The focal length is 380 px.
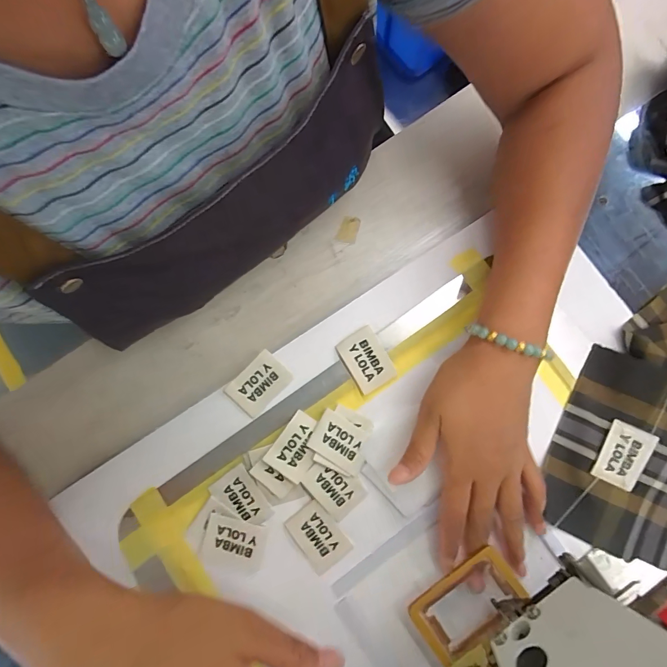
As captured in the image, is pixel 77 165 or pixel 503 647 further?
pixel 503 647

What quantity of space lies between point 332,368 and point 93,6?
0.250m

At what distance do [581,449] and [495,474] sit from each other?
89 mm

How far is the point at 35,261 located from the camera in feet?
0.663

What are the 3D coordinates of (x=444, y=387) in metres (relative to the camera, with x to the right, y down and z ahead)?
(0.080, 0.039, 0.272)

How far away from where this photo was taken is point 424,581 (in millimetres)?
301

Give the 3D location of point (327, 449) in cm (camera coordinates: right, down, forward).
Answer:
(-0.5, 9.2, 29.9)

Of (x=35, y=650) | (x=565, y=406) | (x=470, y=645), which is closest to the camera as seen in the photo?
(x=35, y=650)

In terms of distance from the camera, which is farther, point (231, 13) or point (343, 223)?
point (343, 223)

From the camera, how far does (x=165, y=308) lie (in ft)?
0.915

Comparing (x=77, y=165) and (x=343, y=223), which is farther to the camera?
(x=343, y=223)

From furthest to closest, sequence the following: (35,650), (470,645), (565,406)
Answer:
(565,406), (470,645), (35,650)

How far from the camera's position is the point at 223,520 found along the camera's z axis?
30.1 cm

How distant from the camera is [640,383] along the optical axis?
0.306m

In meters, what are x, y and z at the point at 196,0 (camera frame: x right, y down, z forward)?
(-0.061, -0.148, 0.168)

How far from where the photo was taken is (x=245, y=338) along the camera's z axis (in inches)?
13.24

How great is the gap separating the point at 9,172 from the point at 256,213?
12.0 centimetres

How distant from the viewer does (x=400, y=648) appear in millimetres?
295

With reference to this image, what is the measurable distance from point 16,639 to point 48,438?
0.149m

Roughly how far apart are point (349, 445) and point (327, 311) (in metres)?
0.117

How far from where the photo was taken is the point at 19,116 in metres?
0.166

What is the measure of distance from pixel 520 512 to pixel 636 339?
0.170 m

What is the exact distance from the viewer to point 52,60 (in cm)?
16.2
